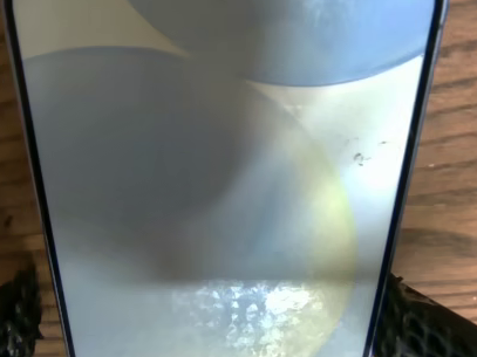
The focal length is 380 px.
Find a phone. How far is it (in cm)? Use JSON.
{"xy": [223, 69], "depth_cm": 6.8}
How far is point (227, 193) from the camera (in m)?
0.08
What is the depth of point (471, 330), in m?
0.07
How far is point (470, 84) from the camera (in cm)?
7.8
